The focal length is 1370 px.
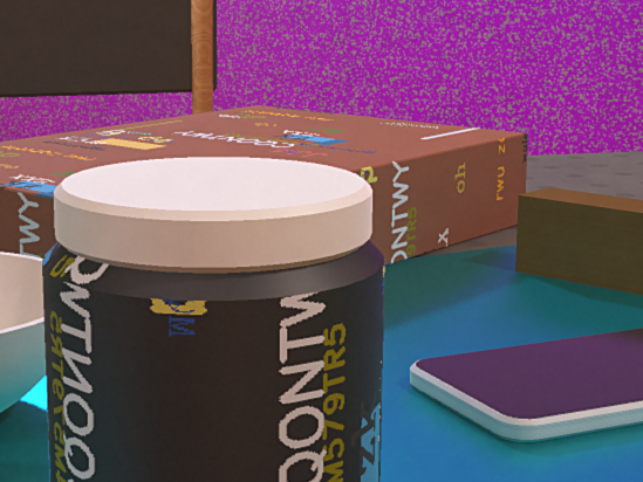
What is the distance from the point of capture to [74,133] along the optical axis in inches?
30.72

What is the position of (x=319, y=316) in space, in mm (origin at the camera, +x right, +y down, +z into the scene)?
(-1, 18, 325)

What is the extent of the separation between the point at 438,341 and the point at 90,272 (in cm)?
26.9

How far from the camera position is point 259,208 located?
0.318 meters

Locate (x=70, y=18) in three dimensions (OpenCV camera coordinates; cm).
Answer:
(-32.1, -28.6, 174.6)

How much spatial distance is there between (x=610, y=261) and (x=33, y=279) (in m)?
0.284

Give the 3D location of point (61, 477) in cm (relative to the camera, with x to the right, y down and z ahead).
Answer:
(-6.6, 6.0, 34.6)

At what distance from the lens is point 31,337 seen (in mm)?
432

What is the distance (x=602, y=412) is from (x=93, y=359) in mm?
209

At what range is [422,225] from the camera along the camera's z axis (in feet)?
2.366

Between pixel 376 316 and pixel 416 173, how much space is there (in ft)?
1.211

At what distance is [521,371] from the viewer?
1.667ft

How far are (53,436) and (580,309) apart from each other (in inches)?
13.08

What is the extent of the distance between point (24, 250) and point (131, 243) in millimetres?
307

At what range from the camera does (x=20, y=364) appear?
435 mm

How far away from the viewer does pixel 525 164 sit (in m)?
0.798

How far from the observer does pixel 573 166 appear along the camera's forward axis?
3.317ft

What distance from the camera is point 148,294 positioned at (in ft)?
1.039
